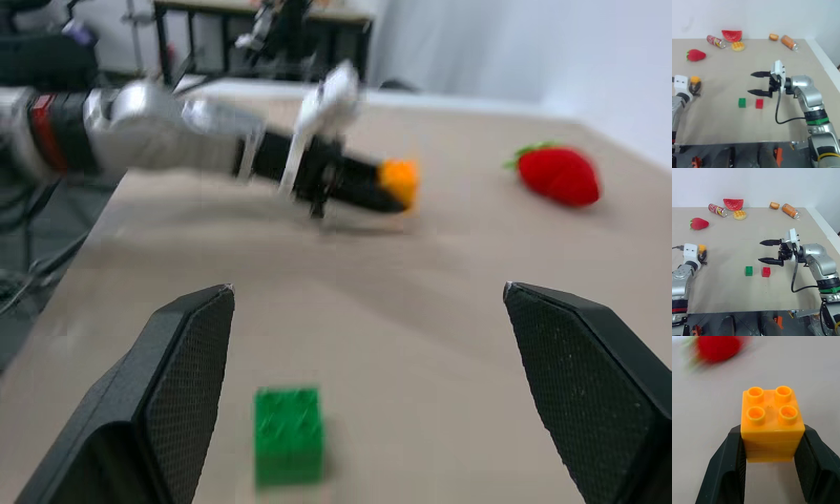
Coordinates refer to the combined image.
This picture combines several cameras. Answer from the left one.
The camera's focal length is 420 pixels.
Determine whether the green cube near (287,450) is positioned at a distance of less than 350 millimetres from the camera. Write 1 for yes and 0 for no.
1
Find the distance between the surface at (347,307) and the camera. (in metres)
about 0.300 metres
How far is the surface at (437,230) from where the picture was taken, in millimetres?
about 402 millimetres
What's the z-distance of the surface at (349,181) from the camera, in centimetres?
about 37.8 centimetres
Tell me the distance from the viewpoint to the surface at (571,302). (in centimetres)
about 8.0 centimetres
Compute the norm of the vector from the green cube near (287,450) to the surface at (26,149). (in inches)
about 11.7 inches
